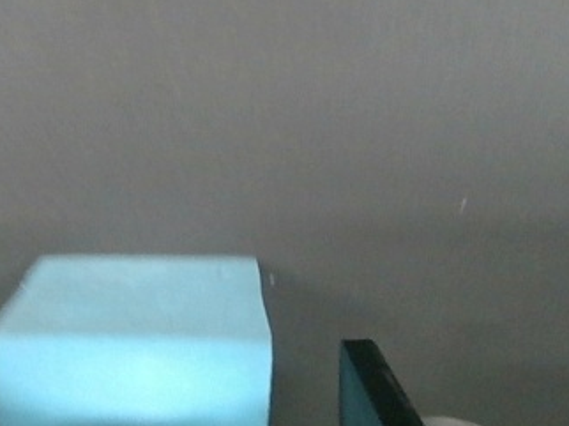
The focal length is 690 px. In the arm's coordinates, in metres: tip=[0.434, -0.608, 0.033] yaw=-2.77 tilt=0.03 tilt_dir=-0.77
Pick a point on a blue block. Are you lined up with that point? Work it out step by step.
Blue block: at (128, 366)
Going straight down, the gripper lands at: (142, 386)
Offset right in the picture ≈ 0.000 m
Offset up in the picture ≈ 0.017 m
Picture right, in the arm's axes = (cos(yaw), sin(yaw)) = (cos(-2.77), sin(-2.77)) = (-0.932, -0.363)
Picture up, in the arm's axes = (-sin(yaw), cos(yaw)) = (0.363, -0.932)
Move = offset right × picture right + offset up × picture up = 0.000 × (-0.932, -0.363) + 0.017 × (0.363, -0.932) = (0.006, -0.016) m
Goal = tip + move = (0.434, -0.608) + (0.006, -0.016) = (0.440, -0.624) m
Length of the move = √(0.006² + (-0.016)²) = 0.017 m
Lined up (within 0.02 m)? 0.017 < 0.02, so yes
